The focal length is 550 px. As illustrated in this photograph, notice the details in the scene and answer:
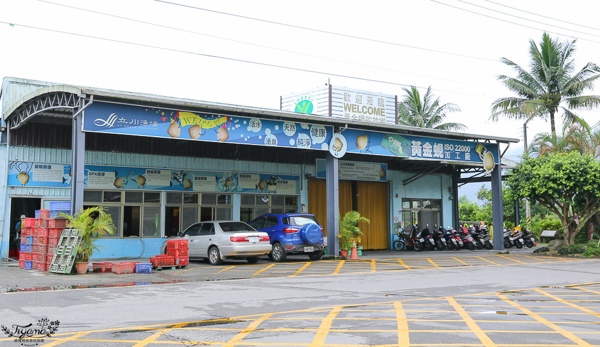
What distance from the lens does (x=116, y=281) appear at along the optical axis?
1307 centimetres

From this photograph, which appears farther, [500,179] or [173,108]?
[500,179]

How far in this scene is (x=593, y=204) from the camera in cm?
2258

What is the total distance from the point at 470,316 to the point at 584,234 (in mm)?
22787

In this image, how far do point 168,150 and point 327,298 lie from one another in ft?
42.2

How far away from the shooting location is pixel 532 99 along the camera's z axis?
3416 cm

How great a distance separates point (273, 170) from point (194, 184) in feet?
12.1

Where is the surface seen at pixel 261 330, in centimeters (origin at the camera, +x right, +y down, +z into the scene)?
(-48, 199, 695)

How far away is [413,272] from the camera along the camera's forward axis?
15.3 meters

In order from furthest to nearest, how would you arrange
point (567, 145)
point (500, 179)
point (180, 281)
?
point (567, 145) > point (500, 179) > point (180, 281)

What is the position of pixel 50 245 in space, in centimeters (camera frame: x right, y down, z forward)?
(-701, 202, 1538)

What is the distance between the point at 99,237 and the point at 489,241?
64.2ft

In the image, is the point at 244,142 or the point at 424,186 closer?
the point at 244,142

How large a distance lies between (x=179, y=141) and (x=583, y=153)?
71.7ft

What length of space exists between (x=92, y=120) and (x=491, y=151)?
17.4 meters

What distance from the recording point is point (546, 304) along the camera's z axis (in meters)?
9.36

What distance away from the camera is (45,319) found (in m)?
7.65

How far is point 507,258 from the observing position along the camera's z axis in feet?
70.4

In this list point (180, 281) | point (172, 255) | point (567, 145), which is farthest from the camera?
point (567, 145)

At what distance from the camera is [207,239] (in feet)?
57.9

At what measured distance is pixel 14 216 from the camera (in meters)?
19.0

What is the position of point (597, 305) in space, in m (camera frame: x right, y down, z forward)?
(5.02, 2.23, 9.26)

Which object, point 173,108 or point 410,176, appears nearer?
point 173,108
